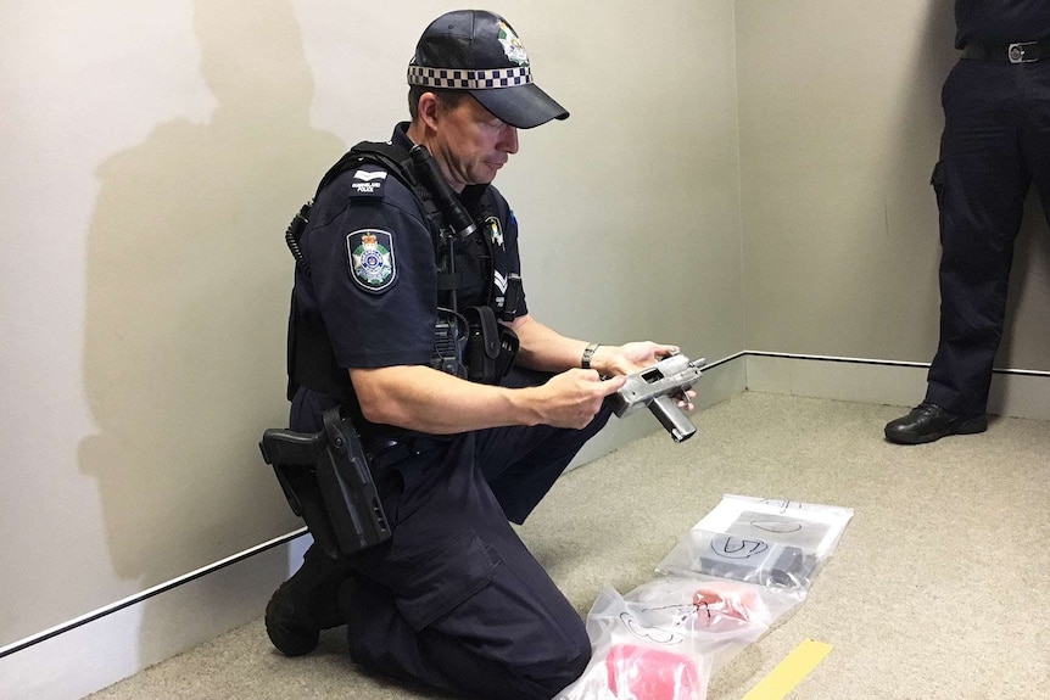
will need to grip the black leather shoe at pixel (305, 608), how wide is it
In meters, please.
0.12

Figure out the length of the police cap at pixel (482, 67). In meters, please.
0.25

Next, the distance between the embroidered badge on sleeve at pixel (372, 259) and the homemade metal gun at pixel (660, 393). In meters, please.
0.51

